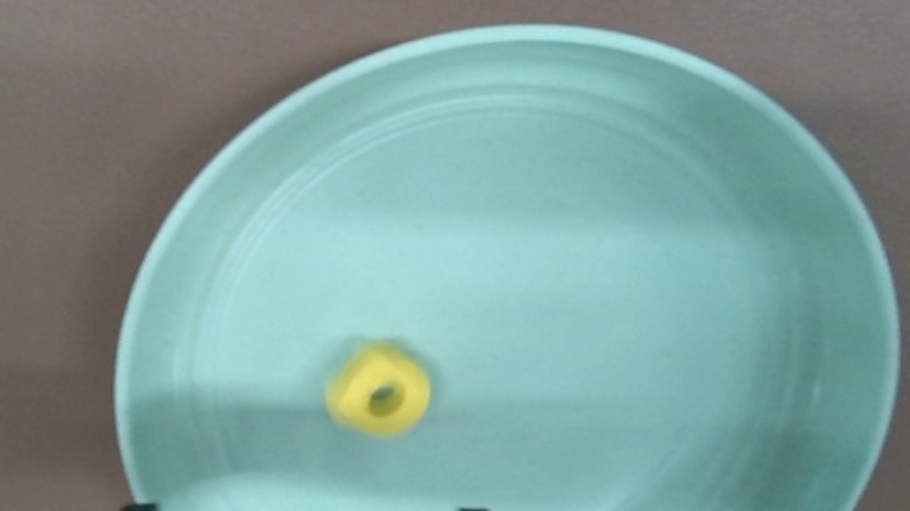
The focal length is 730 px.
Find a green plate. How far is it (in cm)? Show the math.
Location: (656, 201)
Opposite edges: (122, 451), (886, 258)
Apparent span = √((886 - 122)² + (451 - 258)²) = 788 px
True span ≈ 19.4 cm
Depth = focal length × true span / apparent span = 730 × 19.4 / 788 = 18.0 cm
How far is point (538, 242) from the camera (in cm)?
19.2
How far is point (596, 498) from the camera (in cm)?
22.0
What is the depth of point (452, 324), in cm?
20.0
